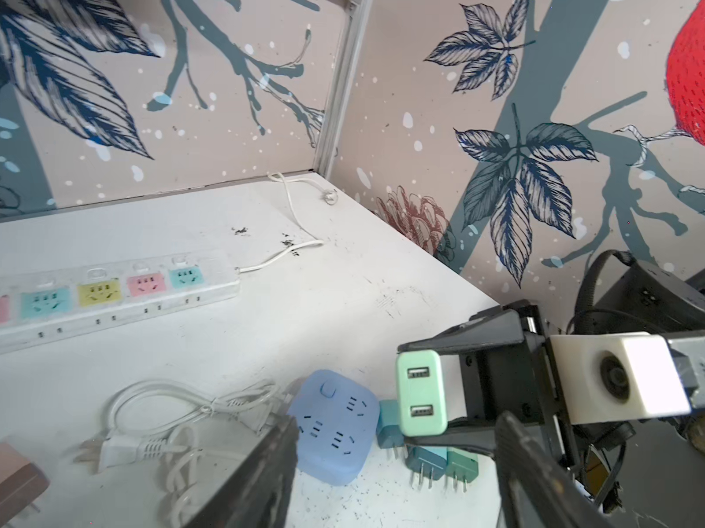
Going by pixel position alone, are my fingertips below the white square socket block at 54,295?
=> Yes
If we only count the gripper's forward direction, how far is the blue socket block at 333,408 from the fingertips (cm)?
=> 17.3cm
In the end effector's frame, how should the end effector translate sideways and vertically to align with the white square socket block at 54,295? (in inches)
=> Left by 14.4in, down by 3.6in
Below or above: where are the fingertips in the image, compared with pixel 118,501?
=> Above
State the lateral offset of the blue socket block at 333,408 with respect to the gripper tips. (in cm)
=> Left by 6.8cm
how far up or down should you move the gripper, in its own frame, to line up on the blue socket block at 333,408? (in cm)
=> Down by 21.2cm
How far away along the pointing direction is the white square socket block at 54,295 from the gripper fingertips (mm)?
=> 214mm
